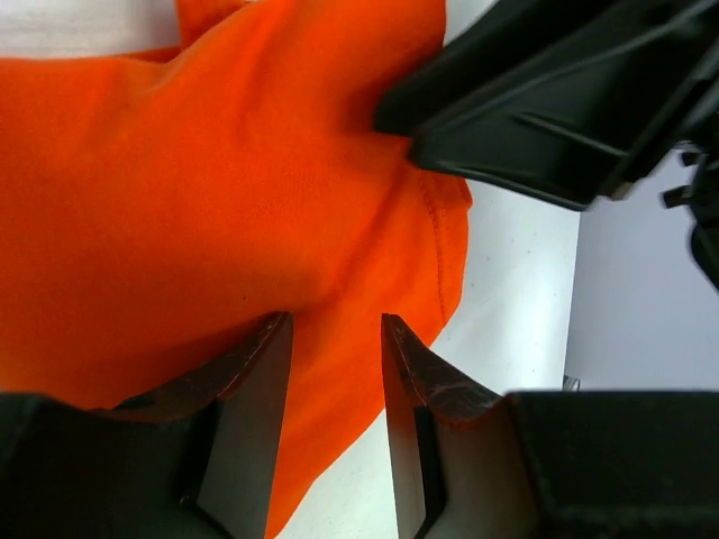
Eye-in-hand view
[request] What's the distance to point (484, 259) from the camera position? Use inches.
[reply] 14.2 in
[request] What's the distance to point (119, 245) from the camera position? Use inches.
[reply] 4.2 in
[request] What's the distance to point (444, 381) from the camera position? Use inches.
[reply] 3.4 in
